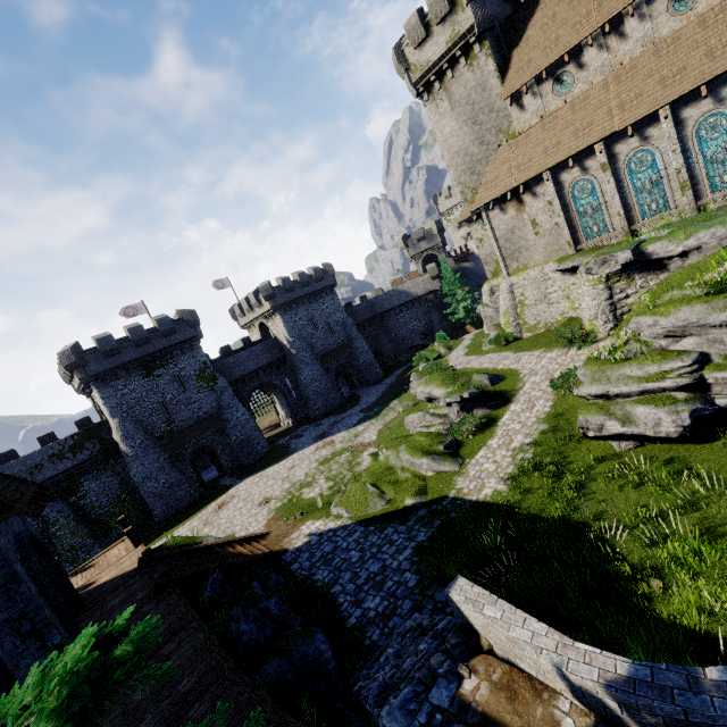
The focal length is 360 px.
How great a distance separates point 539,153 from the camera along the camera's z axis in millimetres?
23688

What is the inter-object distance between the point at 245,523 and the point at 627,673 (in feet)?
77.3

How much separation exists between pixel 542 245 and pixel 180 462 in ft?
119

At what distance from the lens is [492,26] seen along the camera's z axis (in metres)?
25.3

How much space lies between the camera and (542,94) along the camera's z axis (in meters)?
24.5

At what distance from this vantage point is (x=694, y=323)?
36.4 ft

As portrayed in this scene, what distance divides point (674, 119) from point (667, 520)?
21.1m

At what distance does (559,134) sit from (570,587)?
25.3 m

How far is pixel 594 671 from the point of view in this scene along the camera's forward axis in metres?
4.69

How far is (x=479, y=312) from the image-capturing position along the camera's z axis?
32000mm

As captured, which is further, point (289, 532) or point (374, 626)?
point (289, 532)

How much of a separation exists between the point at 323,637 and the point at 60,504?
34160mm

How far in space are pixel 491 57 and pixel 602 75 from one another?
7.71m

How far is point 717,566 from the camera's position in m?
7.72

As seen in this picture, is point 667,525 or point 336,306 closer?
point 667,525

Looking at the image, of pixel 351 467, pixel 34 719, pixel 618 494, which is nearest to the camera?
pixel 34 719

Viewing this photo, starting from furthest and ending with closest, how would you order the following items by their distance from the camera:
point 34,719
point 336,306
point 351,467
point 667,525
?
1. point 336,306
2. point 351,467
3. point 667,525
4. point 34,719

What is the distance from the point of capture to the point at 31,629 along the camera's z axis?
30.1 feet

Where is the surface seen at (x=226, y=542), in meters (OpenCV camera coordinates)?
(-6.24, 8.16, 16.58)

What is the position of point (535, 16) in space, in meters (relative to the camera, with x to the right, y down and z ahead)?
(11.64, -23.48, 24.59)

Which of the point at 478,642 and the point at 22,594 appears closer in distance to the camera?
the point at 478,642

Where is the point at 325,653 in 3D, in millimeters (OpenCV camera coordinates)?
(-846, 6450, 8078)

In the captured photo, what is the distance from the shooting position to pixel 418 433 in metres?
19.4
